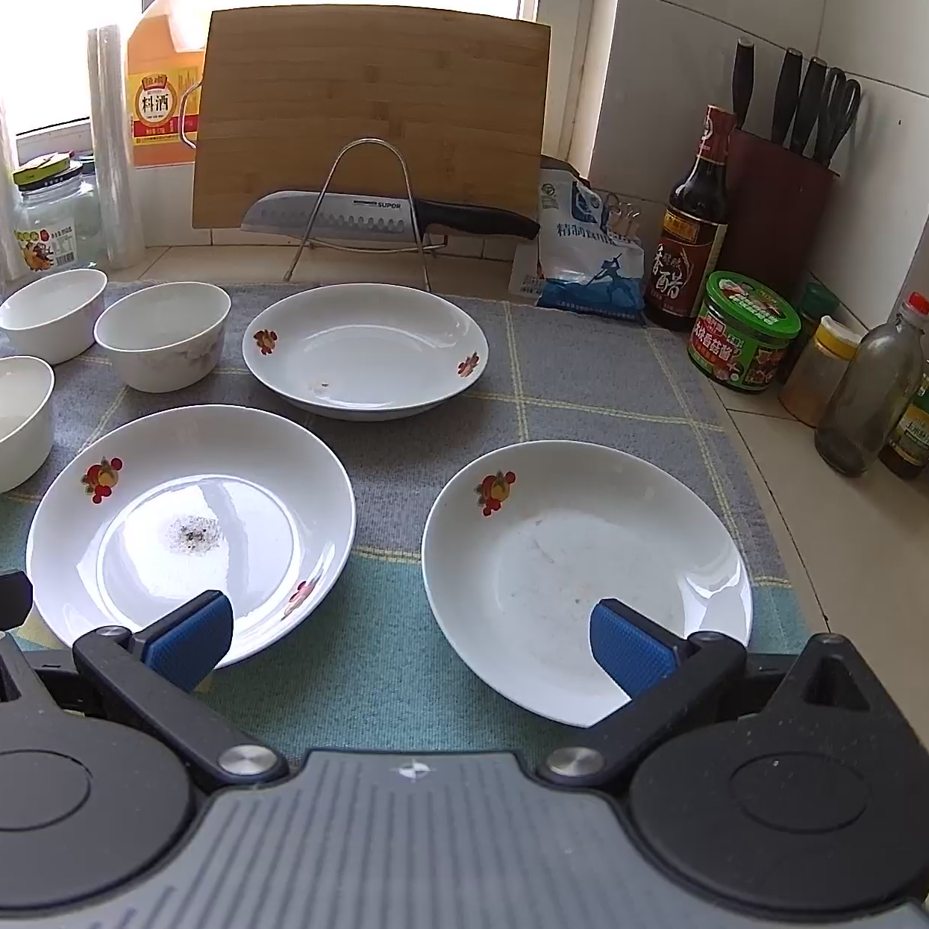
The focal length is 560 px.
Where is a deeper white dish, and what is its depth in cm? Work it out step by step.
Position in the image: (355, 351)
Edge pixels: (243, 352), (487, 352)
Size in the image = 487 − 243 = 244 px
Real size ≈ 18.0 cm
Distance from the camera = focal length × real size / size in the image = 560 × 18.0 / 244 = 41.3 cm
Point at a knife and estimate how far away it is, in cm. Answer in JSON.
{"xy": [347, 216], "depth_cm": 51.2}
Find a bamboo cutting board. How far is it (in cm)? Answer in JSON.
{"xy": [297, 81], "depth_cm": 45.3}
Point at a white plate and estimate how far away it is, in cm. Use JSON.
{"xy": [230, 499], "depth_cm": 31.6}
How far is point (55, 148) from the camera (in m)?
0.61
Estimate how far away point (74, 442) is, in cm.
34.9
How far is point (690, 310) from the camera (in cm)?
51.4
